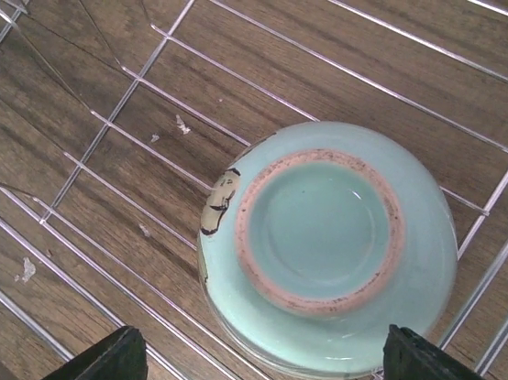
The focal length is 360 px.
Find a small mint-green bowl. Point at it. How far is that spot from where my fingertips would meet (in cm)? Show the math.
Where the fingertips would meet: at (265, 348), depth: about 9.5 cm
Small mint-green bowl: at (327, 244), depth: about 11.3 cm
Ahead = object depth - fingertip depth = 11.3 - 9.5 = 1.8 cm
Right of the fingertips: about 2.0 cm
Down from the fingertips: about -2.6 cm
Distance = sqrt(ahead^2 + right^2 + down^2) = sqrt(1.8^2 + 2.0^2 + (-2.6)^2) = 3.7 cm
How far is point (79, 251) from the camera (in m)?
0.230
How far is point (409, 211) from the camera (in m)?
0.117
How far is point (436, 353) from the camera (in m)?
0.076
